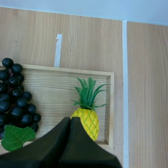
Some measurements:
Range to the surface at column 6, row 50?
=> 317 mm
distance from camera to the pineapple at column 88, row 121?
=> 236 mm
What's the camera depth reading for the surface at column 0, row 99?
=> 244 mm
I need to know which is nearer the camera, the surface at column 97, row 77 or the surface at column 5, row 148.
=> The surface at column 5, row 148
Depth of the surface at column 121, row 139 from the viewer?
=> 297 mm
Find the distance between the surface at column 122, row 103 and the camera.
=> 313 mm
